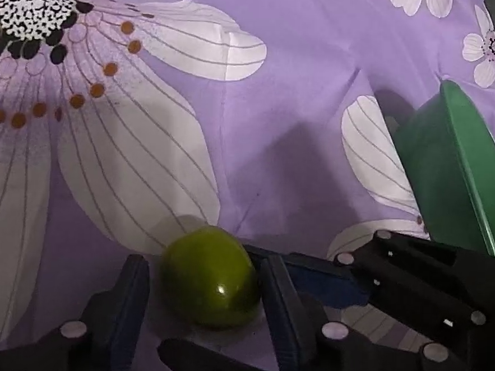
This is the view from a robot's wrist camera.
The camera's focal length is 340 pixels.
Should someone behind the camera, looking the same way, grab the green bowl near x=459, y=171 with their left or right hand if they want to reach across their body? Left.
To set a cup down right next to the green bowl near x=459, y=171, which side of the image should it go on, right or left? Right.
